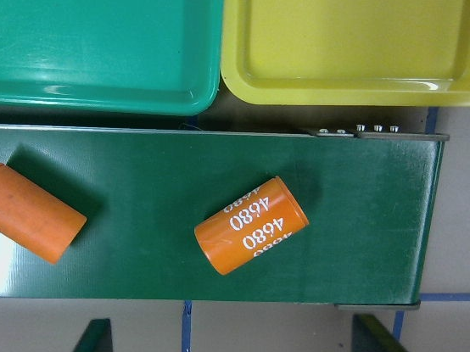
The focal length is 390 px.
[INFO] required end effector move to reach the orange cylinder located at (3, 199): left 16.5 cm, then up 2.9 cm, then forward 14.9 cm
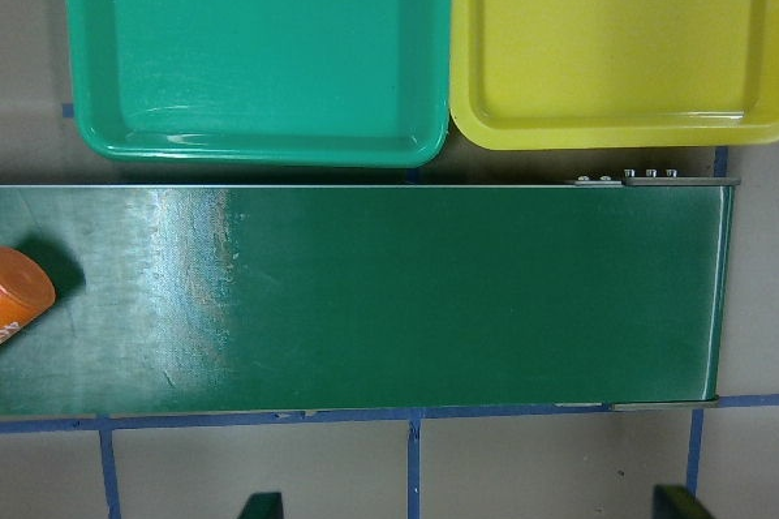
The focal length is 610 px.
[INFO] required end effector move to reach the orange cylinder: left 24.9 cm, then up 3.1 cm, then forward 20.8 cm
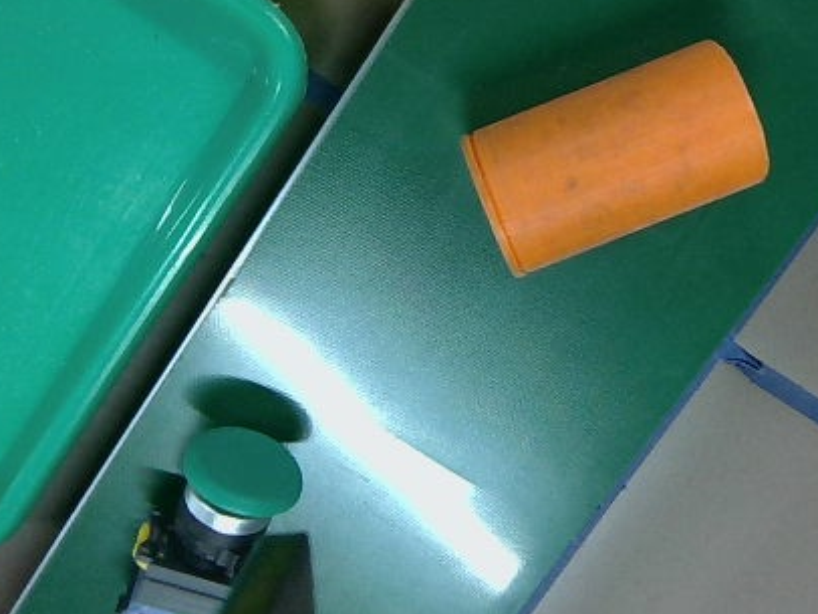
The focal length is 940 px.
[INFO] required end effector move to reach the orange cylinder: right 2.5 cm, then up 6.5 cm, then forward 11.1 cm
